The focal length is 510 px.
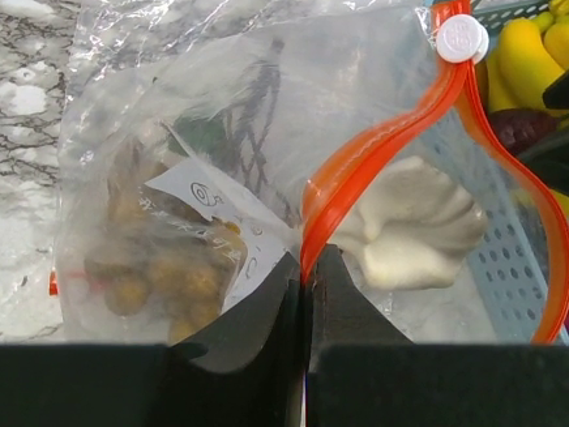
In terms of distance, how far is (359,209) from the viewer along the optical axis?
0.248 m

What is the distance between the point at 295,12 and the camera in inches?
15.91

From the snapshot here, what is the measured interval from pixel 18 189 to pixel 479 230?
10.88 inches

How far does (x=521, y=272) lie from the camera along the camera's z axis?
33.5 cm

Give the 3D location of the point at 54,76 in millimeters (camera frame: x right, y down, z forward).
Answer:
(-153, -92, 353)

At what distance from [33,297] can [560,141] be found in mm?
315

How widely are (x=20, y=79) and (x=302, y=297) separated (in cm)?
31.6

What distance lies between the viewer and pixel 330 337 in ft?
0.265

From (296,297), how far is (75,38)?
325 millimetres

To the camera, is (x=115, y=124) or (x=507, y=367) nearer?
(x=507, y=367)

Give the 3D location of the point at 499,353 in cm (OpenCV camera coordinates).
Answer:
(1.4, 0.9, 3.2)

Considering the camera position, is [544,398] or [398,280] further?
[398,280]

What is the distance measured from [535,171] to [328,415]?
0.287 meters

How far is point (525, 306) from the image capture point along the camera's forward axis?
1.123ft

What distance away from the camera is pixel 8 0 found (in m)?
0.356

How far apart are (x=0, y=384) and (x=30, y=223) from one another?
328mm

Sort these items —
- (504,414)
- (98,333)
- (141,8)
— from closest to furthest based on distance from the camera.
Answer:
(504,414), (98,333), (141,8)

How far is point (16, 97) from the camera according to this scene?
0.345 metres

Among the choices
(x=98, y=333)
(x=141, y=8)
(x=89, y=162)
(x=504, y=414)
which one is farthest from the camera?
(x=141, y=8)

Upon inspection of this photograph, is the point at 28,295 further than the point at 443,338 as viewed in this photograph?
No

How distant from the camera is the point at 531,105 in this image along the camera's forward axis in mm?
343

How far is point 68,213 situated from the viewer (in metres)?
0.337

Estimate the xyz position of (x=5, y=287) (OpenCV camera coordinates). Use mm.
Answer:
(-164, 44, 321)
